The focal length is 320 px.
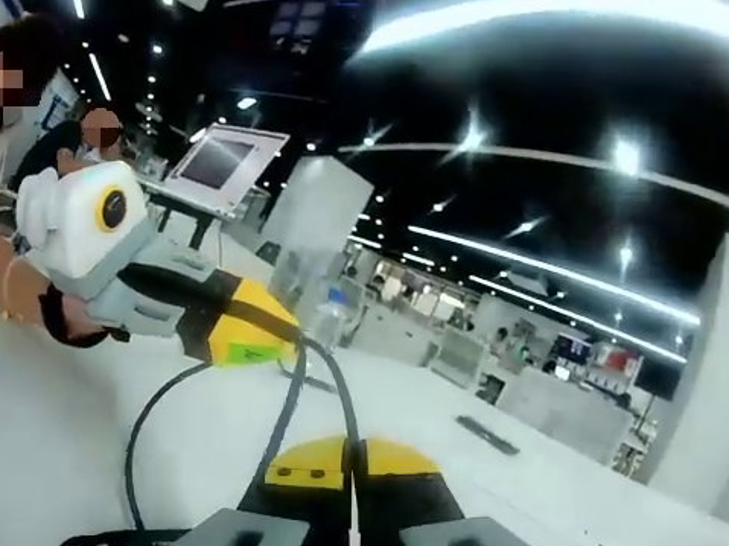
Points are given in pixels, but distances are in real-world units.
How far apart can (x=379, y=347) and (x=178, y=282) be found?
281.4cm

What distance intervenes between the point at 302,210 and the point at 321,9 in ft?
13.851

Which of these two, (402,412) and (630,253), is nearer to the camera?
(402,412)

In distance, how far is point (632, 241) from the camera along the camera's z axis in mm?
2887

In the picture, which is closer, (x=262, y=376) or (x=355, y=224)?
(x=262, y=376)

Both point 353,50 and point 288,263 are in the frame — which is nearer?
point 353,50

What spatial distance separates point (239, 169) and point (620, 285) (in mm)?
5048

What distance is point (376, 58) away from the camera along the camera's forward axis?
8.619 ft

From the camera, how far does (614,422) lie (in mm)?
688

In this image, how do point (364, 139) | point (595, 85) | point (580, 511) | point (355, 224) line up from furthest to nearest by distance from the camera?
point (355, 224) > point (364, 139) > point (595, 85) > point (580, 511)

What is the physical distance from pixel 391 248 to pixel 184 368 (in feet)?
17.338

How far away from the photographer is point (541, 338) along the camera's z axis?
4.780 metres

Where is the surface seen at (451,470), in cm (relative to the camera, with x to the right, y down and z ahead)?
(11.4, 25.9, 35.4)

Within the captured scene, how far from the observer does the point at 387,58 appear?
257.5 cm

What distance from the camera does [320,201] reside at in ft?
16.117

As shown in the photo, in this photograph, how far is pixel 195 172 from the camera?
0.787m

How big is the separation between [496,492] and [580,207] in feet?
12.492

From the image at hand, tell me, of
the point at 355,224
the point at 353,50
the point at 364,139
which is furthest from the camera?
the point at 355,224

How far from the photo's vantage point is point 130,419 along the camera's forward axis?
18.2 centimetres

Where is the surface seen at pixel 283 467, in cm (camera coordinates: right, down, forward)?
(-2.3, 5.5, 7.7)

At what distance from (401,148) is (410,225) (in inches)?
62.17

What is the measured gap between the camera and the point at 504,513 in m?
0.272

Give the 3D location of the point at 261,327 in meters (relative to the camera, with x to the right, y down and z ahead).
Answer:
(-0.060, 0.031, 0.178)
